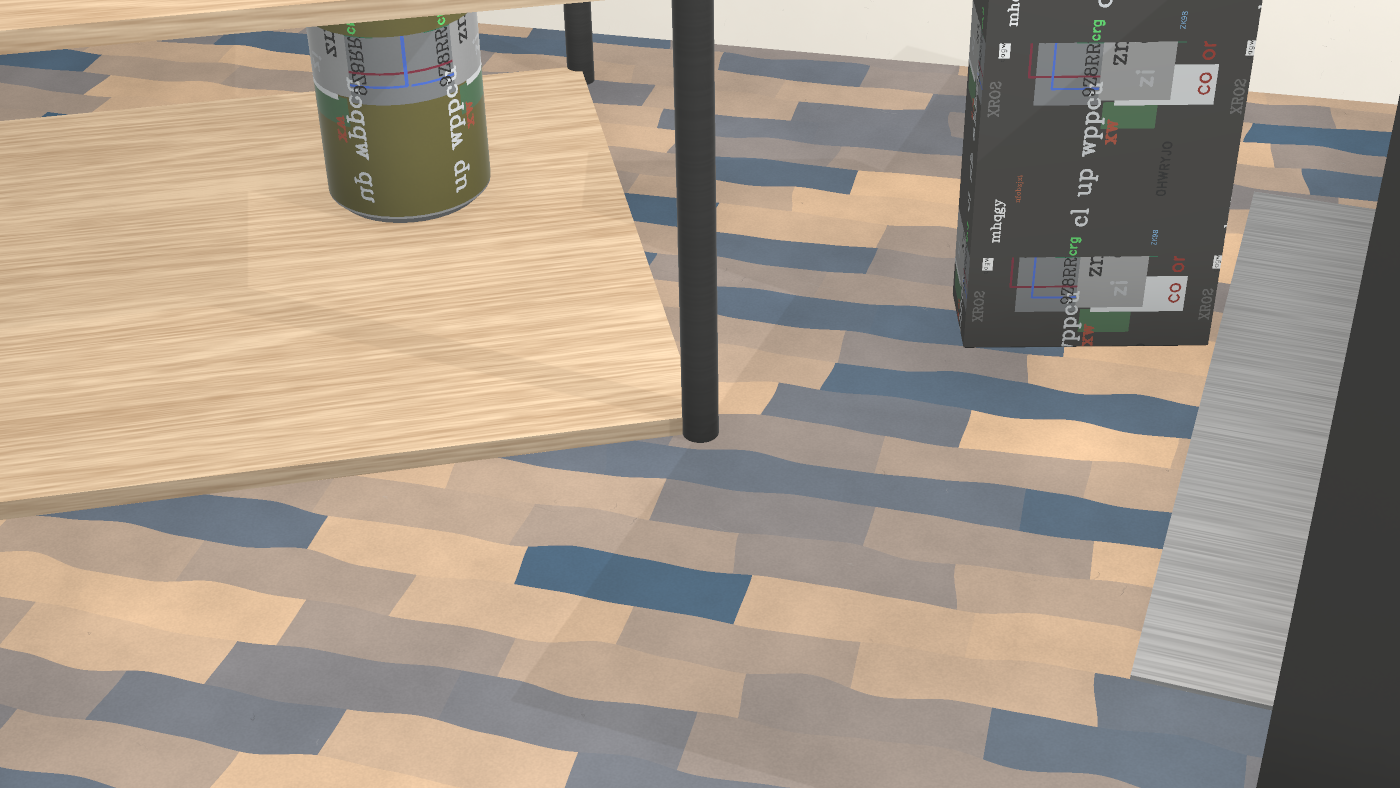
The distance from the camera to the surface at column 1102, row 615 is 22.6 inches.
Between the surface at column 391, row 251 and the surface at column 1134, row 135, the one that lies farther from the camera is the surface at column 391, row 251.
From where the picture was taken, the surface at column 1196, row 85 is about 25.1 inches away.
